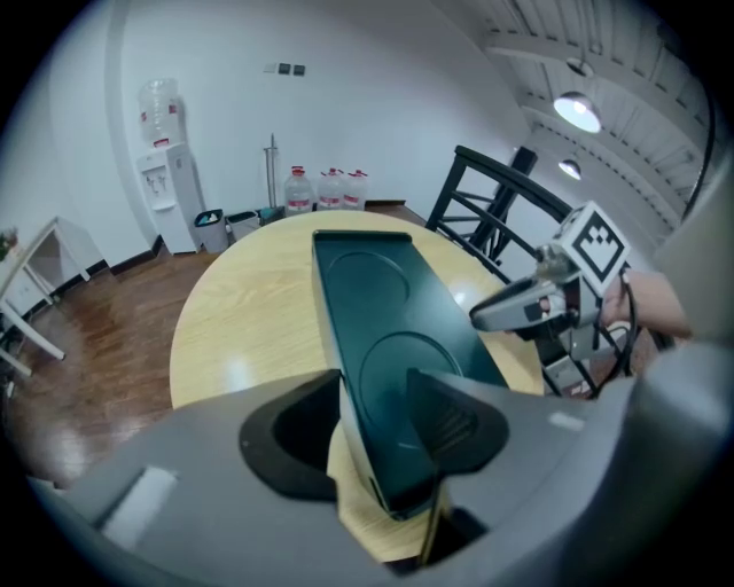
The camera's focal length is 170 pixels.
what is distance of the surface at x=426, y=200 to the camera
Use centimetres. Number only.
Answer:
256.0
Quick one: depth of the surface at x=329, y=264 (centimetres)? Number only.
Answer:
14.2
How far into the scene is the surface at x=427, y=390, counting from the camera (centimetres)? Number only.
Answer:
7.7
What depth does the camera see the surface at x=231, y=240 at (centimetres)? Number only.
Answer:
120.2
